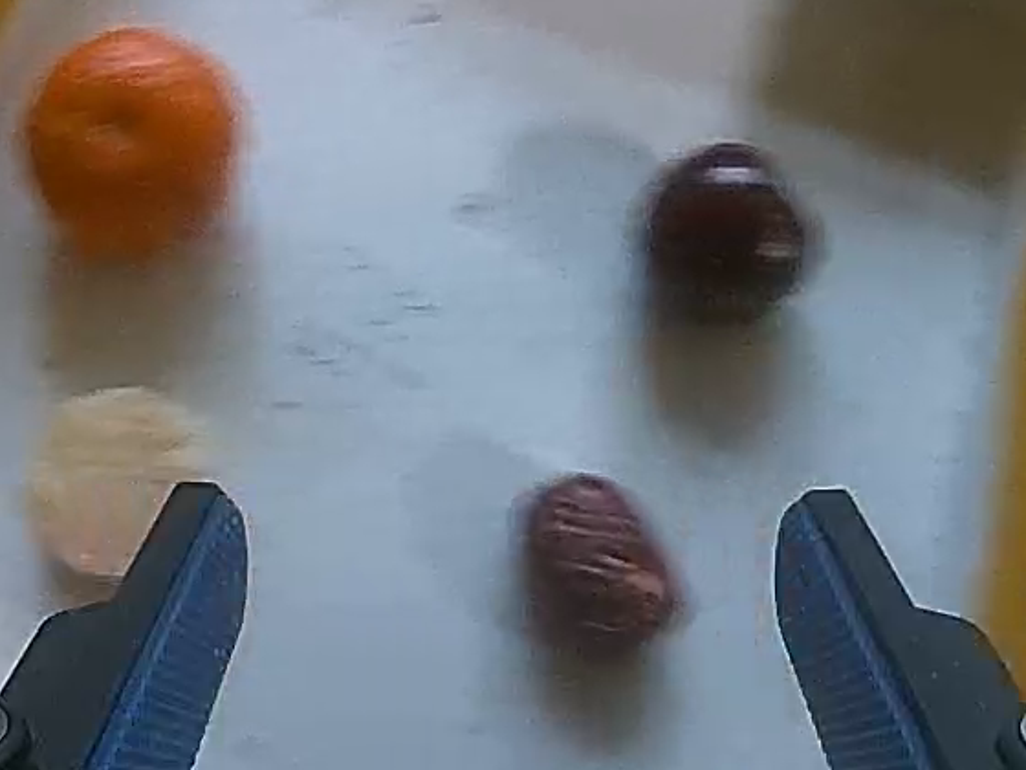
- I'd like the distance from the camera to the dark cherry at (728, 242).
A: 0.507 m
B: 0.355 m
C: 0.174 m
D: 0.249 m
- C: 0.174 m
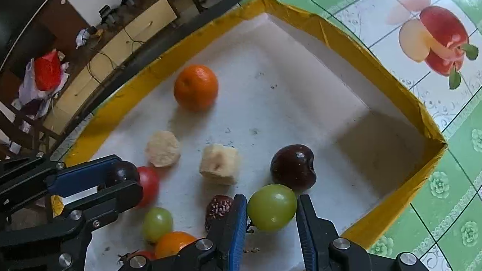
- I'd like the distance from the camera to the green grape at (272, 206).
A: 0.204 m
B: 0.112 m
- B: 0.112 m
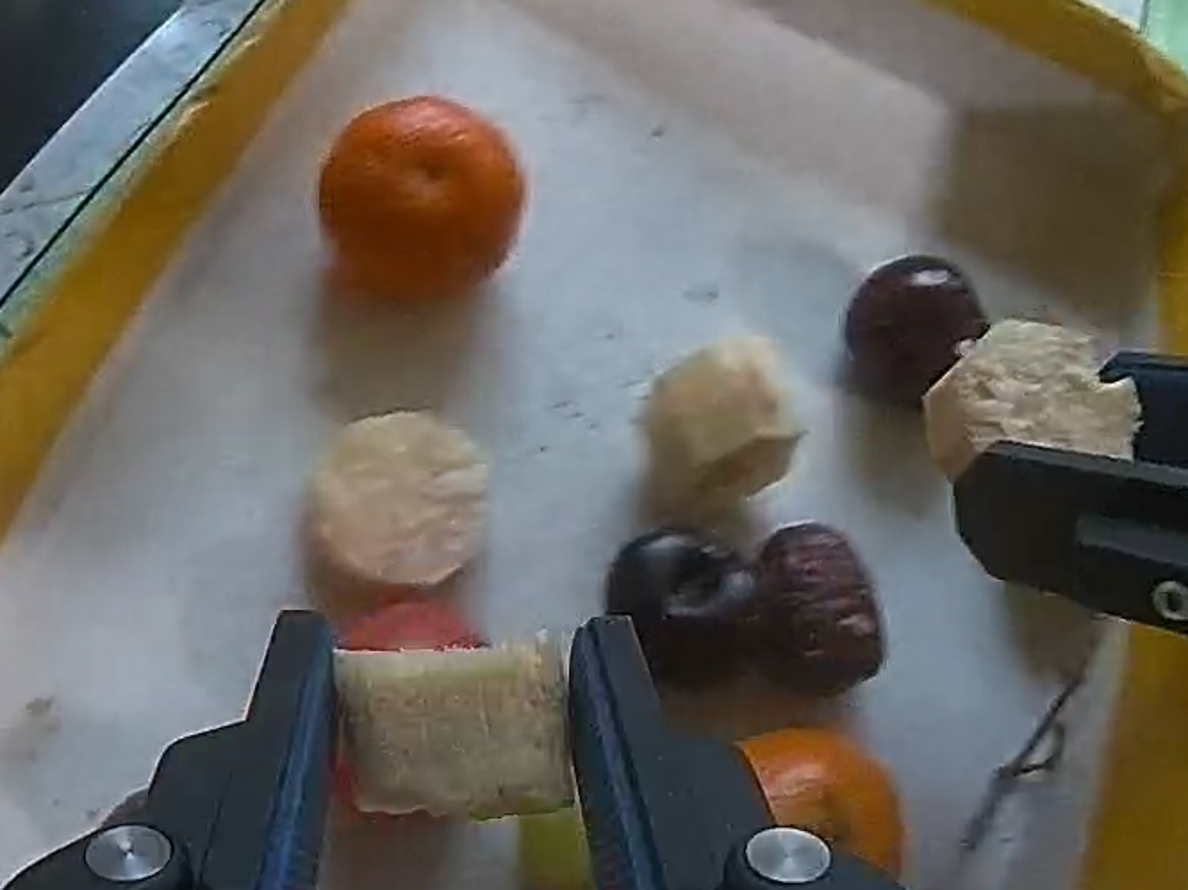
- I'd like the distance from the camera to the dark fruit at (685, 591).
A: 0.081 m
B: 0.330 m
C: 0.665 m
D: 0.164 m
- D: 0.164 m
